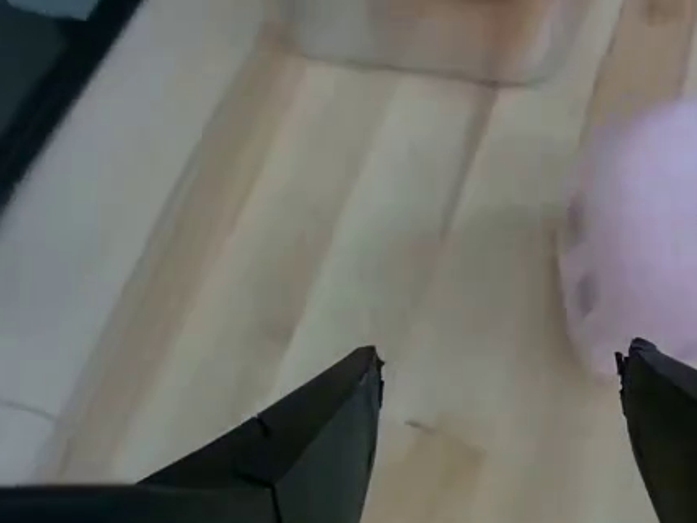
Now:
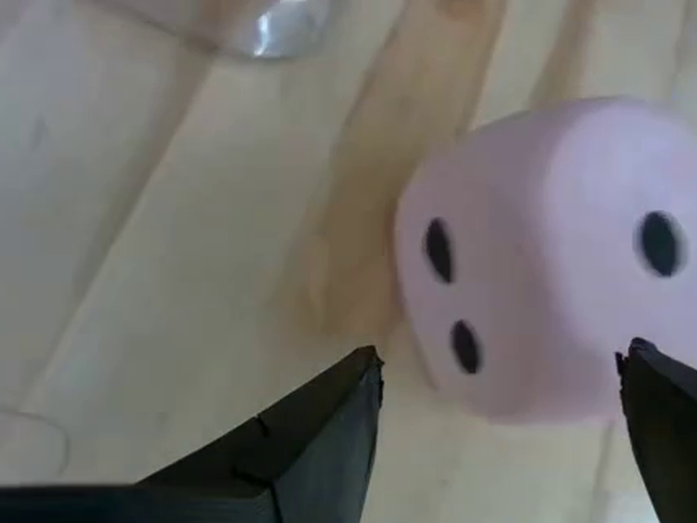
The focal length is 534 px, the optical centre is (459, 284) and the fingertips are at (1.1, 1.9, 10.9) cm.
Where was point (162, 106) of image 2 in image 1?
[473, 124]
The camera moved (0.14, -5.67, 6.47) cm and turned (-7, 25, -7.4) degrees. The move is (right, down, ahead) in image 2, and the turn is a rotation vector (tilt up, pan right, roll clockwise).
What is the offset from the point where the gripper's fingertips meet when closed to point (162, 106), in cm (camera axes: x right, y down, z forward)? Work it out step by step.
Match in image 1: (473, 124)
Lens distortion: small
Corrected for the turn = (473, 124) rotated by (7, -25, 7.4) degrees = (251, 19)
Shift in x = 251 - 162 = 89 px
Pixels from centre = 251 - 459 = -208 px
Depth = (focal length * move right - pixels from centre * move ahead) / shift = (534 * 0.14 - (-208) * 6.47) / 89 = (74.76 - (-1345.76)) / 89 = 1420.52 / 89 = 16.0 cm
Right of the camera = (x - centre x) * depth / focal length = (162 - 459) * 16.0 / 534 = -8.9 cm
Down from the camera = (y - centre y) * depth / focal length = (106 - 284) * 16.0 / 534 = -5.3 cm
From the fingertips = (right, down, depth) - fingertips = (-8.9, -5.3, 16.0) - (1.1, 1.9, 10.9) = (-10.0, -7.2, 5.1) cm
Is that point where the fingertips would close? no
